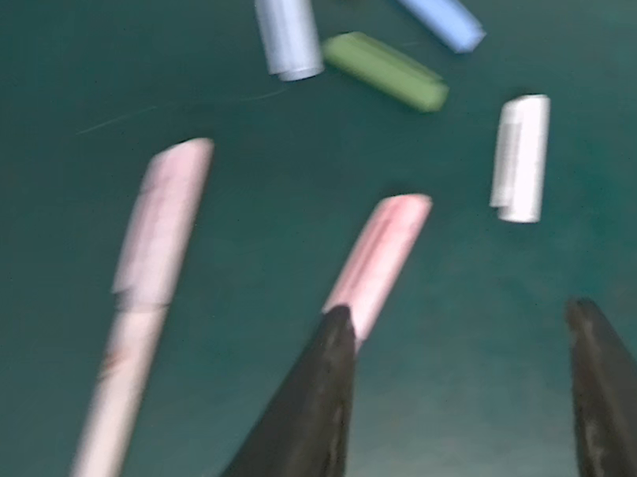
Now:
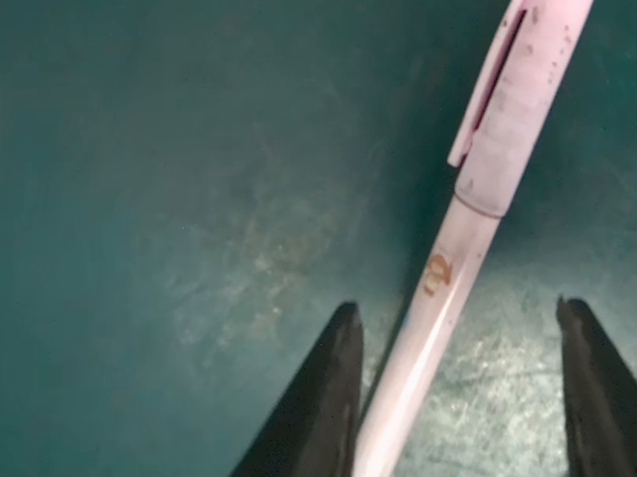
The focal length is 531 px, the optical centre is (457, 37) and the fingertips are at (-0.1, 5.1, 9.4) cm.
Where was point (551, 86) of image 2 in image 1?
[185, 214]
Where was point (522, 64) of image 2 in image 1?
[162, 207]
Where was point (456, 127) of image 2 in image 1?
[115, 267]
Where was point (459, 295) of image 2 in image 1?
[138, 369]
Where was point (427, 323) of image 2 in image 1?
[112, 396]
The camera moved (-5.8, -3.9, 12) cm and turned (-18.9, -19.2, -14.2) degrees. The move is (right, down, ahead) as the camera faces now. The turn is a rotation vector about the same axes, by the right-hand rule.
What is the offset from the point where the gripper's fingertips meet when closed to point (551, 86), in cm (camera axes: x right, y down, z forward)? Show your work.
Same point in image 1: (185, 214)
Lens distortion: small
Corrected for the turn = (185, 214) rotated by (18.9, 19.2, 14.2) degrees = (379, -17)
Parallax in x = 379 - 551 = -172 px
Pixels from centre = 379 - 457 = -78 px
Depth = (focal length * move right - pixels from centre * move ahead) / parallax = (531 * (-5.8) - (-78) * 12) / (-172) = (-3079.8 - (-936)) / (-172) = -2143.8 / (-172) = 12.5 cm
Right of the camera = (x - centre x) * depth / focal length = (551 - 457) * 12.5 / 531 = 2.2 cm
Down from the camera = (y - centre y) * depth / focal length = (86 - 37) * 12.5 / 531 = 1.2 cm
From the fingertips = (right, down, depth) - fingertips = (2.2, 1.2, 12.5) - (-0.1, 5.1, 9.4) = (2.3, -3.9, 3.1) cm
If I closed now, would that point be between the fingertips? no
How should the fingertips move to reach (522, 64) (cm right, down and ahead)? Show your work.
Same point in image 1: (162, 207)
Lens distortion: small
Corrected for the turn = (162, 207) rotated by (18.9, 19.2, 14.2) degrees = (362, -28)
Parallax in x = 362 - 522 = -160 px
Pixels from centre = 362 - 457 = -95 px
Depth = (focal length * move right - pixels from centre * move ahead) / parallax = (531 * (-5.8) - (-95) * 12) / (-160) = (-3079.8 - (-1140)) / (-160) = -1939.8 / (-160) = 12.1 cm
Right of the camera = (x - centre x) * depth / focal length = (522 - 457) * 12.1 / 531 = 1.5 cm
Down from the camera = (y - centre y) * depth / focal length = (64 - 37) * 12.1 / 531 = 0.6 cm
From the fingertips = (right, down, depth) - fingertips = (1.5, 0.6, 12.1) - (-0.1, 5.1, 9.4) = (1.6, -4.5, 2.7) cm
If I closed now, would that point be between the fingertips? no
